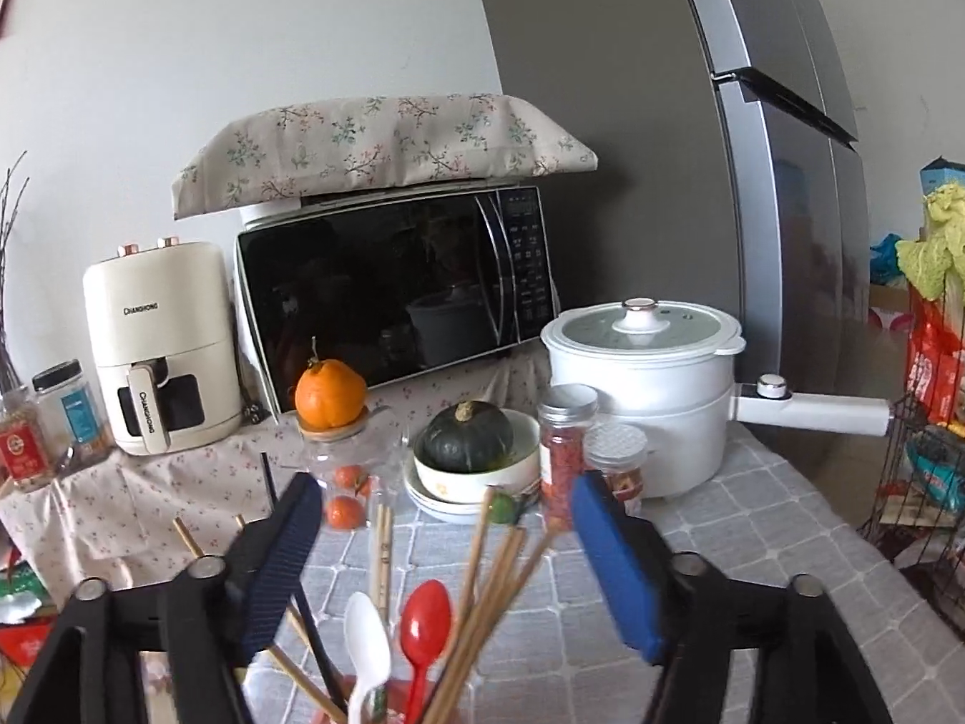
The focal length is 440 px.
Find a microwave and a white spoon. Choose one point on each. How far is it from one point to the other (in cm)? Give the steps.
Microwave: pixel (396, 285), depth ≈ 57.8 cm
White spoon: pixel (368, 647), depth ≈ 18.1 cm
Offset in the image plane ≈ 24.5 cm
Depth offset = 57.8 - 18.1 = 39.7 cm
Total distance = √(offset in the image plane² + depth offset²) = √(24.5² + 39.7²) = 46.7 cm
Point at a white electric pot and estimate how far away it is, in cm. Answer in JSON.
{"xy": [659, 362], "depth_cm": 37.3}
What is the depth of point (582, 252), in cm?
83.6
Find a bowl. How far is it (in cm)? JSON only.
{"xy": [452, 488], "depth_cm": 44.1}
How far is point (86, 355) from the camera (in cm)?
64.0
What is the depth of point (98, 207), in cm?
61.0
